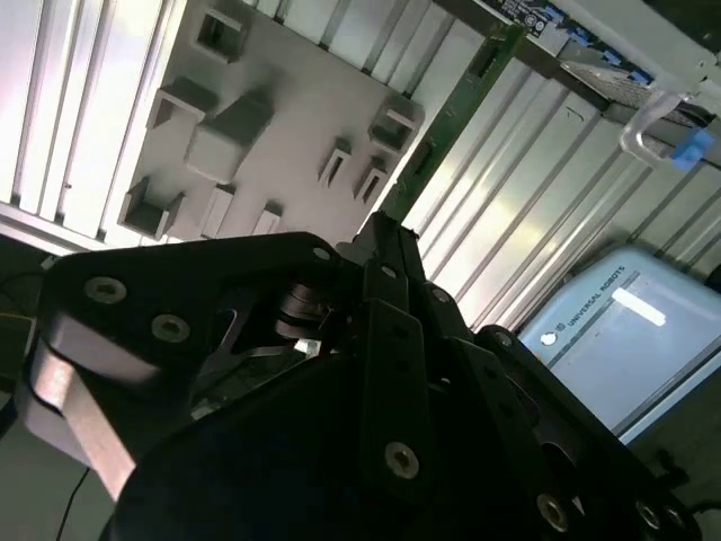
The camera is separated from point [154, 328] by 72 millimeters.
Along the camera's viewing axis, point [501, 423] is 81 millimeters out.
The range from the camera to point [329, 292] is 114 millimeters.
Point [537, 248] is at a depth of 460 millimeters.
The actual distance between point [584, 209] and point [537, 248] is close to 58 millimeters.
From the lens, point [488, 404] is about 84 millimeters away.
